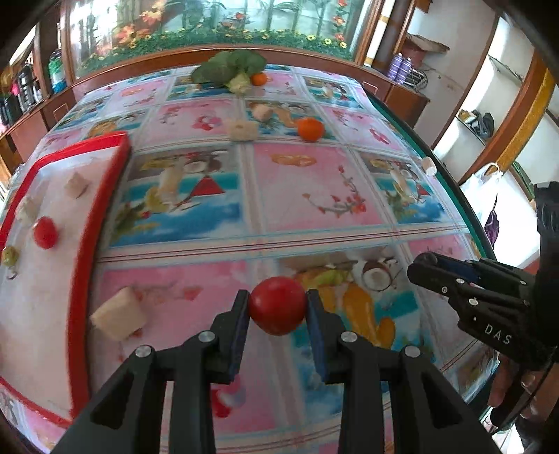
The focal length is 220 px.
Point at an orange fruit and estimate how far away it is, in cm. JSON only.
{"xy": [309, 128], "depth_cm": 23.7}
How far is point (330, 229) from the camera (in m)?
0.19
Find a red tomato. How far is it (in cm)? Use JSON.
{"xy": [278, 300], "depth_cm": 10.2}
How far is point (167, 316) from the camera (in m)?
0.13
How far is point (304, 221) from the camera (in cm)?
18.6
